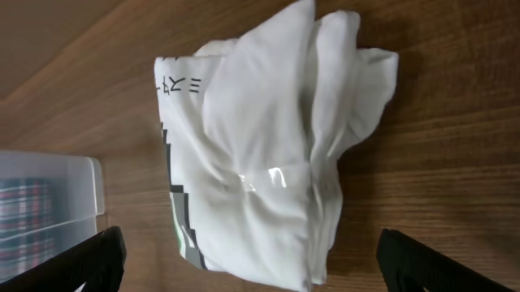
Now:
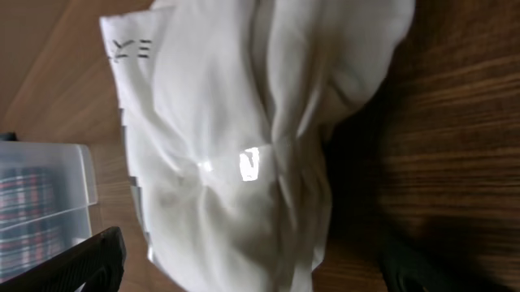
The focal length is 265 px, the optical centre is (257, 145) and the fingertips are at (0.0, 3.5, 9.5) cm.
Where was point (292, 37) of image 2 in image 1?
[329, 98]
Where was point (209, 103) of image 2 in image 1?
[263, 132]
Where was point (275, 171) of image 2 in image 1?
[310, 180]
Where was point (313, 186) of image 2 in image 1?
[332, 192]
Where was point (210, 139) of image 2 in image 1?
[260, 157]
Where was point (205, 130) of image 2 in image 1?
[257, 151]
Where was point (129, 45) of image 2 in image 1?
[182, 82]
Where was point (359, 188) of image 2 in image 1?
[358, 194]
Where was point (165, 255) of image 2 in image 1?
[212, 245]
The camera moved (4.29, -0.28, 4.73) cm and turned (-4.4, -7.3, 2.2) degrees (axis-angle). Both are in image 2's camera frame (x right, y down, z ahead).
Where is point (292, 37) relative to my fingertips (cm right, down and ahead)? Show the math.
Same point in image 1: (329, 98)
Lens distortion: small
Without the rotation = (329, 98) rotated by (4.4, 7.3, -2.2) degrees = (366, 70)
Disparity in x = 366 − 292 = 74 px
Pixels from centre = 366 − 257 = 109 px
Depth = (focal length × move right − pixels from centre × move ahead) ÷ disparity = (265 × 4.29 − 109 × 4.73) ÷ 74 = (1136.85 − 515.57) ÷ 74 = 621.28 ÷ 74 = 8.4 cm
Right of the camera = (x − centre x) × depth ÷ focal length = (292 − 257) × 8.4 ÷ 265 = 1.1 cm
Down from the camera = (y − centre y) × depth ÷ focal length = (37 − 145) × 8.4 ÷ 265 = -3.4 cm
Offset = (right, down, depth) − fingertips = (1.1, -3.4, 8.4) − (0.0, 3.5, 9.5) = (1.1, -6.9, -1.1) cm
If I closed now, would that point be between the fingertips? no
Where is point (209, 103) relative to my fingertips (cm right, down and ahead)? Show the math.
Same point in image 1: (263, 132)
Lens distortion: small
Without the rotation = (263, 132) rotated by (4.4, 7.3, -2.2) degrees = (296, 110)
Disparity in x = 296 − 209 = 87 px
Pixels from centre = 296 − 257 = 39 px
Depth = (focal length × move right − pixels from centre × move ahead) ÷ disparity = (265 × 4.29 − 39 × 4.73) ÷ 87 = (1136.85 − 184.47) ÷ 87 = 952.38 ÷ 87 = 10.9 cm
Right of the camera = (x − centre x) × depth ÷ focal length = (209 − 257) × 10.9 ÷ 265 = -2.0 cm
Down from the camera = (y − centre y) × depth ÷ focal length = (103 − 145) × 10.9 ÷ 265 = -1.7 cm
Offset = (right, down, depth) − fingertips = (-2.0, -1.7, 10.9) − (0.0, 3.5, 9.5) = (-2.0, -5.2, 1.4) cm
If I closed now, would that point be between the fingertips? no
